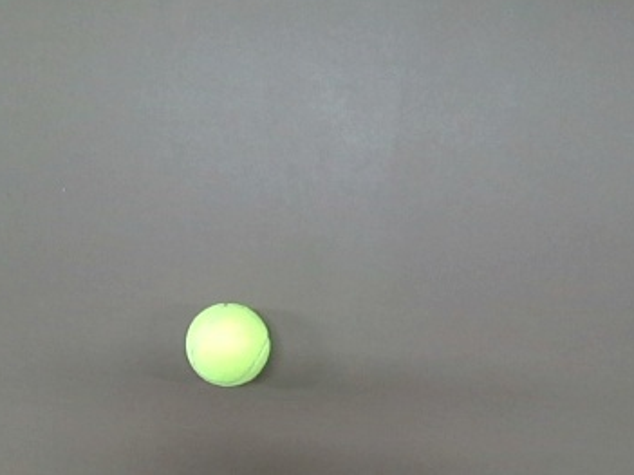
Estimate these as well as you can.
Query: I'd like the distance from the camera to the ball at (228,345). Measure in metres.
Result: 0.525
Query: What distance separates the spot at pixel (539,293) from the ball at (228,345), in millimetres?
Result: 253
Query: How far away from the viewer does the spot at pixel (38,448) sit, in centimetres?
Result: 57.8
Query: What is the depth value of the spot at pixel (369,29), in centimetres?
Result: 56.6
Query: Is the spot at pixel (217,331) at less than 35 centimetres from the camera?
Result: no
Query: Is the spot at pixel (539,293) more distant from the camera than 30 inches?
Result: no
